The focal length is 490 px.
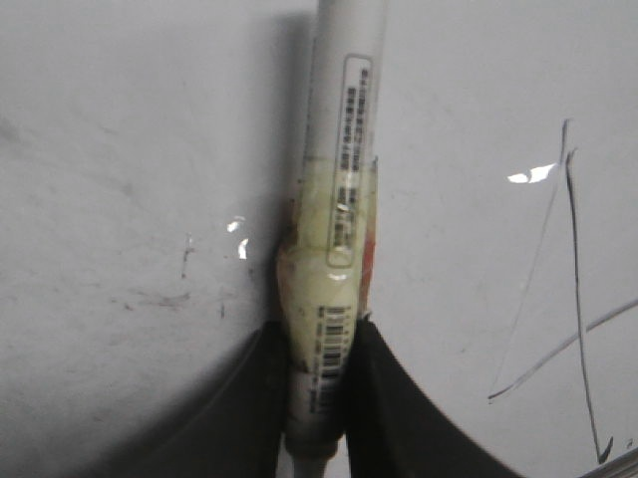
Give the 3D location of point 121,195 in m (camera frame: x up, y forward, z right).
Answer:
(0.005, 0.111, -0.044)

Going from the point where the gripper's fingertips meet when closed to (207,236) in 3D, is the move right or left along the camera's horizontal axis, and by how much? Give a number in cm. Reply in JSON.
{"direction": "left", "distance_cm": 2.7}

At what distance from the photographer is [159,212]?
11.4 centimetres

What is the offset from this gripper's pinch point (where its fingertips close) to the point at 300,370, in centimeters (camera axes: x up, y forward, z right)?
(0.2, -1.7, -0.3)

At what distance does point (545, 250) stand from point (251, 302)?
0.095 meters

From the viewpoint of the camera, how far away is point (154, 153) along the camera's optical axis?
0.112 meters

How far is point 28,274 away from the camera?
106 millimetres

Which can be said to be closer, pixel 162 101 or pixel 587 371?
pixel 162 101

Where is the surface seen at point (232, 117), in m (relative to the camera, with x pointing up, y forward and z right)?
(0.024, 0.118, -0.021)

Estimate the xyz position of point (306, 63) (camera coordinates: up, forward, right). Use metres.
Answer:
(0.039, 0.123, -0.003)

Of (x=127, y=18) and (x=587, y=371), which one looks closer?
(x=127, y=18)

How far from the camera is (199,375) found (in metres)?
0.121

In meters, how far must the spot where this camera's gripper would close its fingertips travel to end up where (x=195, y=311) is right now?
0.032

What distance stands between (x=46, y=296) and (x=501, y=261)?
4.82 inches

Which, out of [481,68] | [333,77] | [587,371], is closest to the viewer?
[333,77]

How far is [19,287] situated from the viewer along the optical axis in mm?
105

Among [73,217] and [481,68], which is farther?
[481,68]

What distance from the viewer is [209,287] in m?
0.120

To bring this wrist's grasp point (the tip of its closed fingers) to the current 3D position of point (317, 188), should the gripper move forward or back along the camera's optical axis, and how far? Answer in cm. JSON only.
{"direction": "back", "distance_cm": 2.0}

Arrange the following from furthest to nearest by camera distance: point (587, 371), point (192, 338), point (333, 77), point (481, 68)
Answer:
1. point (587, 371)
2. point (481, 68)
3. point (192, 338)
4. point (333, 77)

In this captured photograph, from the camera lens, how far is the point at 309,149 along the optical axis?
9.9cm

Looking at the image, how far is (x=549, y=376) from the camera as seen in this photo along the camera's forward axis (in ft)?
0.529

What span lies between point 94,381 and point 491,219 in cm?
11.5

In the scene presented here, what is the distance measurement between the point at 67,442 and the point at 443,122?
4.83 inches

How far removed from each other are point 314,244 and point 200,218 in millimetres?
35

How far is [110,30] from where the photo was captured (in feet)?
0.350
